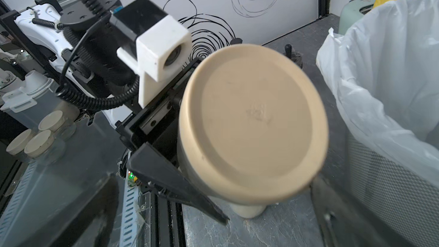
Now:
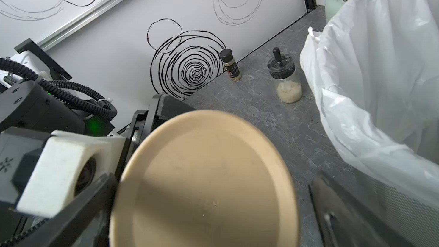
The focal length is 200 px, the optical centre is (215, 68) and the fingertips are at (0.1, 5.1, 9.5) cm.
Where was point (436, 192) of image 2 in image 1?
[431, 166]
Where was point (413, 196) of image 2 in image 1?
[410, 170]
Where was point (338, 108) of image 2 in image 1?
[355, 96]
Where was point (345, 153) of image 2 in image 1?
[357, 132]
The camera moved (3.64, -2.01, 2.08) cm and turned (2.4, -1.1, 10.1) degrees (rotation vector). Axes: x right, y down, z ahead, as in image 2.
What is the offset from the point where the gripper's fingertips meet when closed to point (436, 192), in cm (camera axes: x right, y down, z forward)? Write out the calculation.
In image 1: (431, 166)
Lens distortion: small
Corrected for the turn = (431, 166) rotated by (-2.4, 1.1, -10.1) degrees = (459, 137)
Parallax in y = 137 − 192 = -55 px
Pixels from centre = 137 − 68 = 69 px
Depth = (focal length × move down − pixels from centre × move ahead) ÷ parallax = (200 × (-2.01) − 69 × 2.08) ÷ (-55) = (-402 − 143.52) ÷ (-55) = -545.52 ÷ (-55) = 9.9 cm
Right of the camera ≈ 11.0 cm
Down from the camera ≈ 5.8 cm
From the fingertips = (right, down, depth) − fingertips = (11.0, 5.8, 9.9) − (0.1, 5.1, 9.5) = (10.9, 0.7, 0.4) cm
Between the fingers? no
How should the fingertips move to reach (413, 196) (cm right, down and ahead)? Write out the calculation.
In image 1: (410, 170)
Lens distortion: small
Corrected for the turn = (410, 170) rotated by (-2.4, 1.1, -10.1) degrees = (438, 145)
Parallax in y = 145 − 196 = -51 px
Pixels from centre = 145 − 68 = 77 px
Depth = (focal length × move down − pixels from centre × move ahead) ÷ parallax = (200 × (-2.01) − 77 × 2.08) ÷ (-51) = (-402 − 160.16) ÷ (-51) = -562.16 ÷ (-51) = 11.0 cm
Right of the camera ≈ 11.0 cm
Down from the camera ≈ 6.6 cm
From the fingertips = (right, down, depth) − fingertips = (11.0, 6.6, 11.0) − (0.1, 5.1, 9.5) = (10.9, 1.5, 1.5) cm
Between the fingers? no
